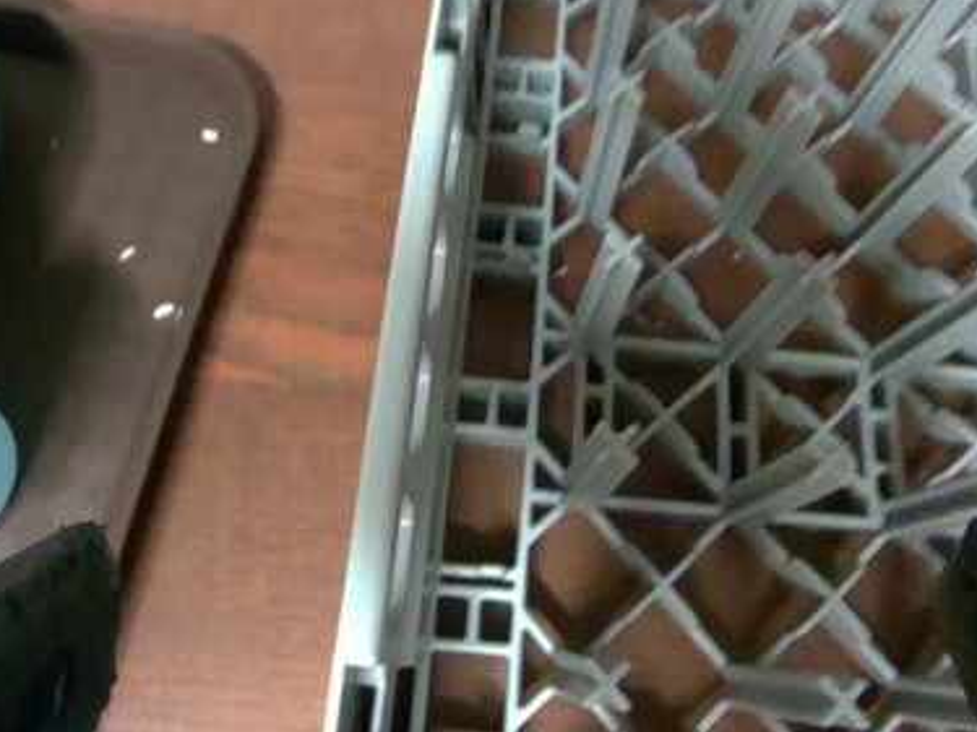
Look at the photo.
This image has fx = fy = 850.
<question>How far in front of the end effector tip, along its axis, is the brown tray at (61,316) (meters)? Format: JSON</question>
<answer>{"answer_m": 0.197}</answer>
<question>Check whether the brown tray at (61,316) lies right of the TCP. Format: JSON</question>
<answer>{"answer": false}</answer>
